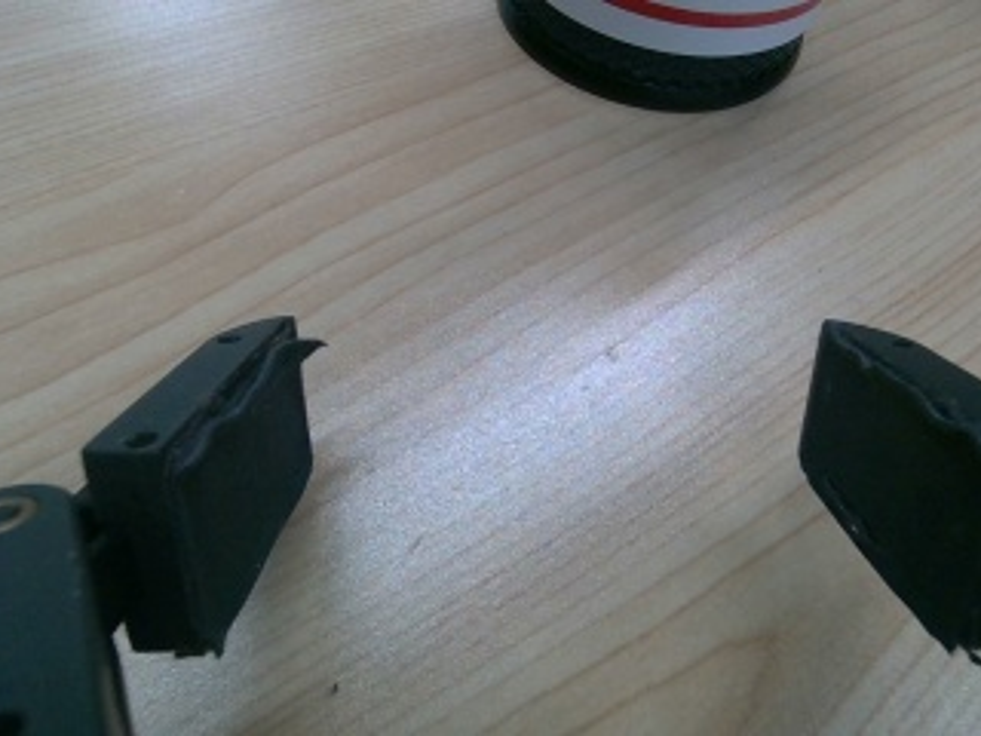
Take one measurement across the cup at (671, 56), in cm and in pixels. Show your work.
Real size ≈ 6.7 cm
Opposite edges: (531, 56), (795, 56)
Apparent size = 795 − 531 = 264 px
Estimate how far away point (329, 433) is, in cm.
11.5
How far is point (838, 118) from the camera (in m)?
0.169
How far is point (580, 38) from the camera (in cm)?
15.3
